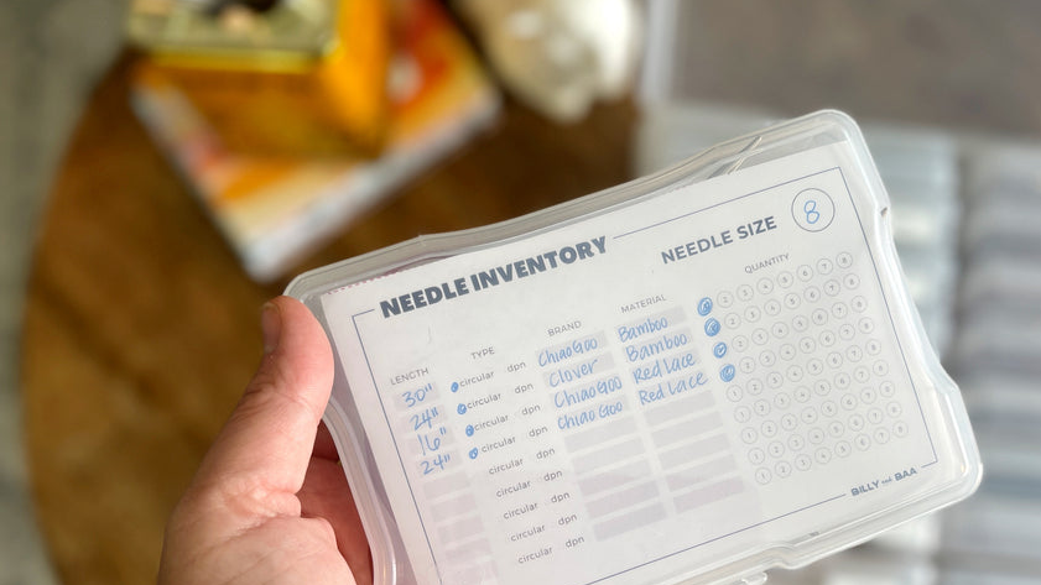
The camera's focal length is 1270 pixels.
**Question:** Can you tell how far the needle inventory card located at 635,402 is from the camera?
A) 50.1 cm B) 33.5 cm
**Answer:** B

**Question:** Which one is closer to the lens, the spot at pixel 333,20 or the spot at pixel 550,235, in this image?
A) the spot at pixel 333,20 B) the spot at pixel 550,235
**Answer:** B

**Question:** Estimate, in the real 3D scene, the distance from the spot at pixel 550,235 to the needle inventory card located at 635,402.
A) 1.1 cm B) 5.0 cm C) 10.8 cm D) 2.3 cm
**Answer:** B

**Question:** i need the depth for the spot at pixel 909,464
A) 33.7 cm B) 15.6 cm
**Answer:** A

